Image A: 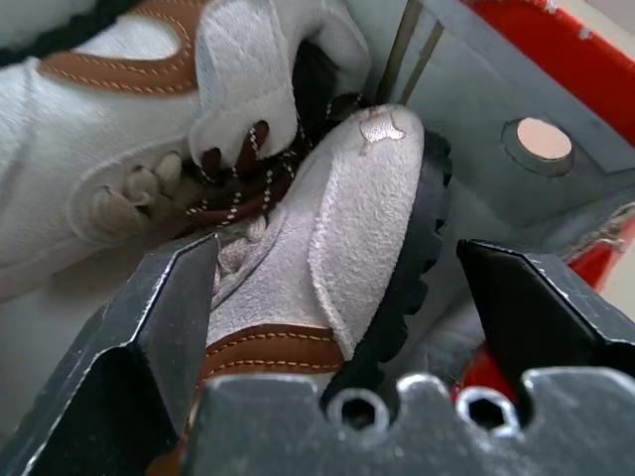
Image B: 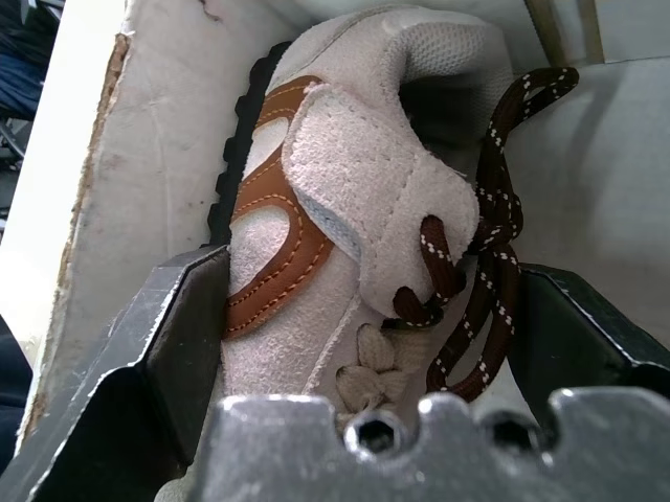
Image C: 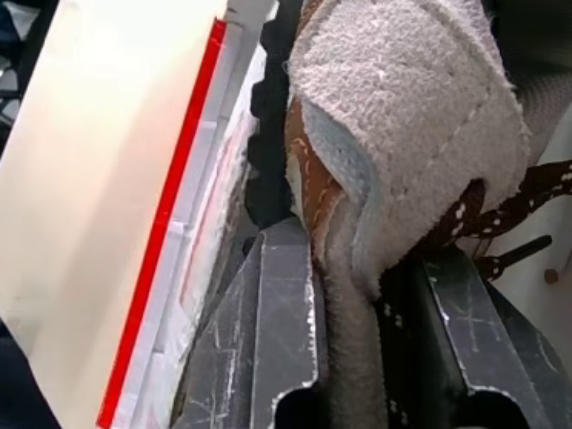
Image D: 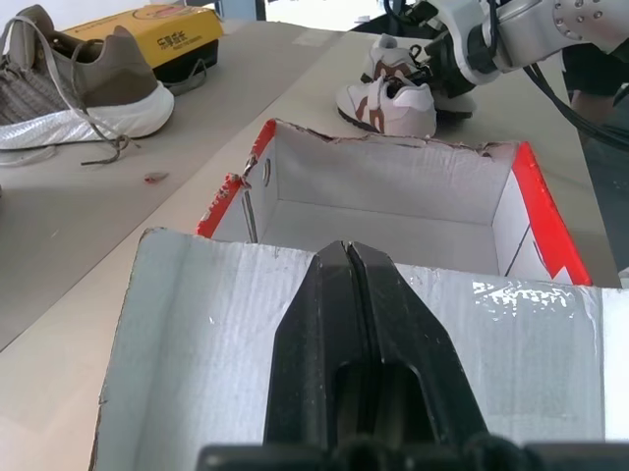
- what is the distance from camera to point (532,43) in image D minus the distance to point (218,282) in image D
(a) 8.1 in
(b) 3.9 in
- a
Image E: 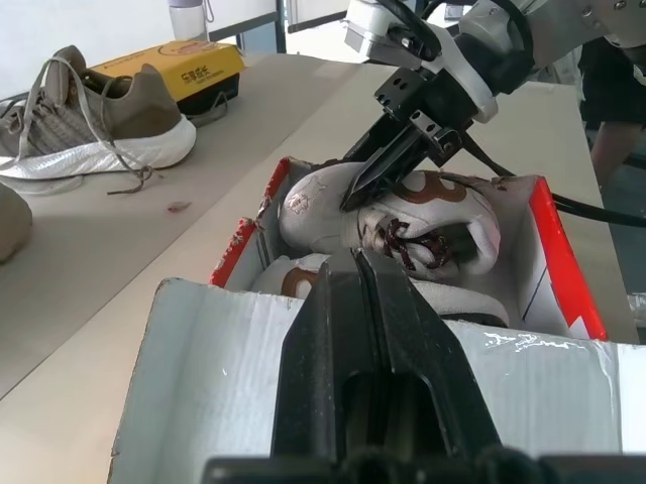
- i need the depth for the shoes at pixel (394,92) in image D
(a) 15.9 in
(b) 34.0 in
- a
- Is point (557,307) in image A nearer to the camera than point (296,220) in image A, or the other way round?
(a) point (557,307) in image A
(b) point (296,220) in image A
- a
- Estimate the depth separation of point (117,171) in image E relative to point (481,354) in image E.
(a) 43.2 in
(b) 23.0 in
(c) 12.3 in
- c
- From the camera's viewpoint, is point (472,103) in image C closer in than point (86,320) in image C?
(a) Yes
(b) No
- a
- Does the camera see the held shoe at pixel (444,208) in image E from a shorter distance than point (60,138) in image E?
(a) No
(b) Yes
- b
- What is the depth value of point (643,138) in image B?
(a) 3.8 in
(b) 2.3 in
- a
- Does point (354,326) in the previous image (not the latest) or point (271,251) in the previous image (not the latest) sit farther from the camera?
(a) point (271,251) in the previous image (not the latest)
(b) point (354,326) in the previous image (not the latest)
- a
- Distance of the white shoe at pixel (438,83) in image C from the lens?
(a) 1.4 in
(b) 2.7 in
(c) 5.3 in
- b
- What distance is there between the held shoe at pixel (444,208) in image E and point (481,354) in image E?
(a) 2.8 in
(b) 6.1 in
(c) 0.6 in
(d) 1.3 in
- b
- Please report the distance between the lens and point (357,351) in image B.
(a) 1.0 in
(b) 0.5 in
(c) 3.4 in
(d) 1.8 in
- c
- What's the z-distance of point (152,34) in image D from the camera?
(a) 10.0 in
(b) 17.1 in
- b
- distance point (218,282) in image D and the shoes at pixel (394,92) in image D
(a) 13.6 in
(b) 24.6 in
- a
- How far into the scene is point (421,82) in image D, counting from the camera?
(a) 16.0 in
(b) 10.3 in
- a
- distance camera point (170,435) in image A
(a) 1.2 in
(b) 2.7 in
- b
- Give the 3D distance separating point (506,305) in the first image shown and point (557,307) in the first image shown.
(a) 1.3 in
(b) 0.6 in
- b
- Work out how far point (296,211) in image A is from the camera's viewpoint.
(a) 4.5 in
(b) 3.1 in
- a
